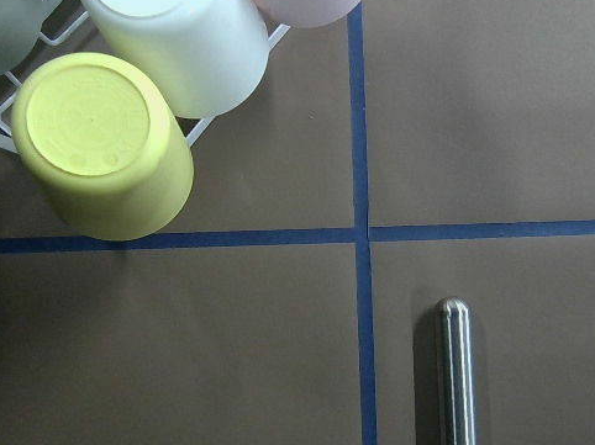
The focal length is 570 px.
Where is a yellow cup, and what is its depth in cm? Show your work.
Pixel: (99, 139)
Opposite edges: (38, 181), (168, 110)
Span in the image = sqrt((168 - 38)^2 + (181 - 110)^2) = 148 px
True span: about 5.6 cm
Distance = focal length * true span / span in the image = 570 * 5.6 / 148 = 21.6 cm
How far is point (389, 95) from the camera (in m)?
0.38
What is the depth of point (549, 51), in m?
0.39
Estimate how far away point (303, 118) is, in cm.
38.0
